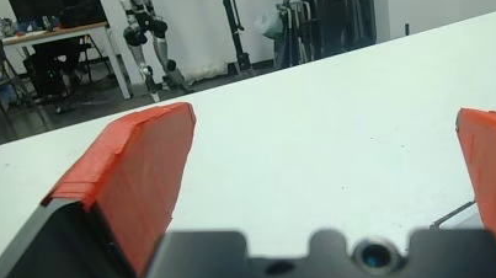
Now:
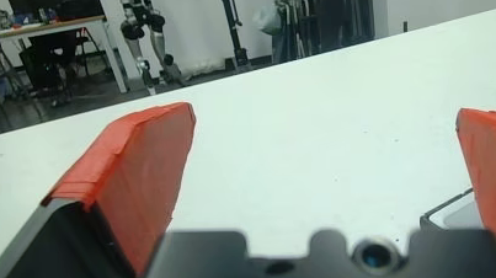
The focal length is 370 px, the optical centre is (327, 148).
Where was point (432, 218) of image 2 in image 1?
[442, 225]
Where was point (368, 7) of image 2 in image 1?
[370, 10]
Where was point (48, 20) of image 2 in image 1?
[51, 27]
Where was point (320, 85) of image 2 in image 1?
[324, 90]
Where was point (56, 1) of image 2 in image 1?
[59, 9]
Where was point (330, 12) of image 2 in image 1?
[332, 16]
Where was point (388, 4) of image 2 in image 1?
[389, 7]
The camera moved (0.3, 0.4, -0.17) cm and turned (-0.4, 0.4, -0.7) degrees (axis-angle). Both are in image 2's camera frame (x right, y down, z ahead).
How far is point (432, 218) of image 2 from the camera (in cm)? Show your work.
In image 1: (442, 225)
Lens distortion: small
Without the rotation = (442, 225) rotated by (0.4, -0.4, 0.7) degrees = (438, 224)
Shift in x = 438 - 432 = 6 px, too small to triangulate
Estimated depth ≈ 23.1 cm
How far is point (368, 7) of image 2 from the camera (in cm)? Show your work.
In image 1: (370, 10)
Lens distortion: small
Without the rotation = (370, 10) rotated by (0.4, -0.4, 0.7) degrees = (369, 8)
Shift in x = 369 - 368 = 1 px, too small to triangulate
Estimated depth ≈ 238.0 cm
